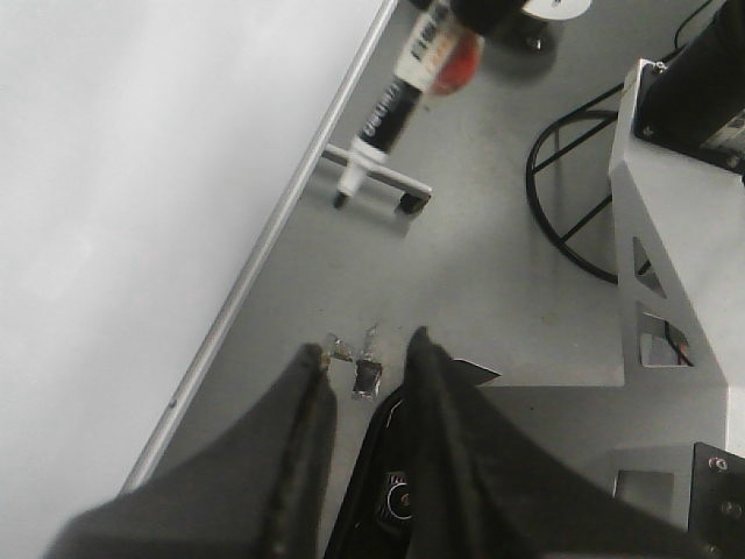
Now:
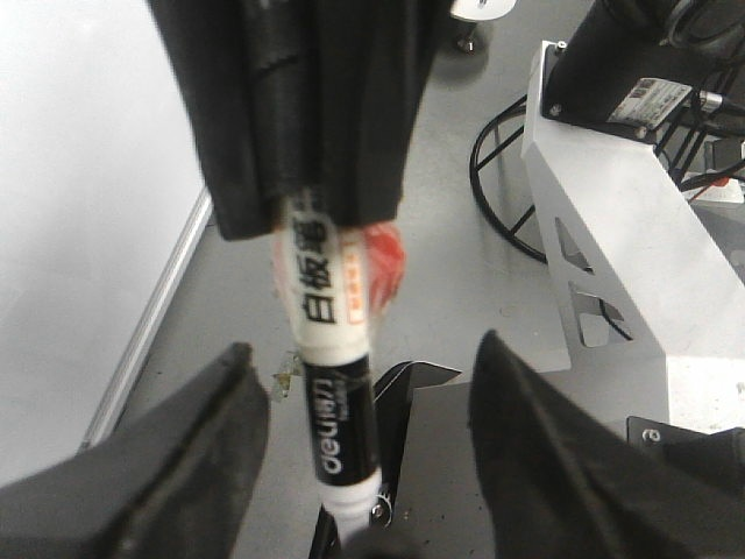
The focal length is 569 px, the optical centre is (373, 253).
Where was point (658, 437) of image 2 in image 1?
[724, 466]
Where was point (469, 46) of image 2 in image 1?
[537, 44]
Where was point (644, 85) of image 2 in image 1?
[743, 116]
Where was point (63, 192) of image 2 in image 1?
[179, 168]
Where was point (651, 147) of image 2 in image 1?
[740, 176]
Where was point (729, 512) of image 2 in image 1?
on the gripper
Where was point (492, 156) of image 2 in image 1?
[551, 161]
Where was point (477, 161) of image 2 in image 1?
[535, 164]
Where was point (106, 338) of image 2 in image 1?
[199, 307]
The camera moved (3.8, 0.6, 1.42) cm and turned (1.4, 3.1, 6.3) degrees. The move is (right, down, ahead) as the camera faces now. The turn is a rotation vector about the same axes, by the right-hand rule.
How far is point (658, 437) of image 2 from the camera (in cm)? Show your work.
Same point in image 1: (724, 466)
Lens distortion: small
Corrected for the turn = (724, 466) rotated by (-1.4, -3.1, -6.3) degrees = (707, 437)
Parallax in x = 707 - 658 = 49 px
Pixels from centre = 707 - 373 = 334 px
Depth = (focal length · move right - pixels from centre · move ahead) / parallax = (569 · 3.8 - 334 · 1.42) / 49 = (2162.2 - 474.28) / 49 = 1687.92 / 49 = 34.4 cm
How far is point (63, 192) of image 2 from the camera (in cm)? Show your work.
Same point in image 1: (179, 168)
Lens distortion: small
Corrected for the turn = (179, 168) rotated by (-1.4, -3.1, -6.3) degrees = (137, 204)
Parallax in x = 137 - 63 = 74 px
Pixels from centre = 137 - 373 = -236 px
Depth = (focal length · move right - pixels from centre · move ahead) / parallax = (569 · 3.8 - (-236) · 1.42) / 74 = (2162.2 - (-335.12)) / 74 = 2497.32 / 74 = 33.7 cm
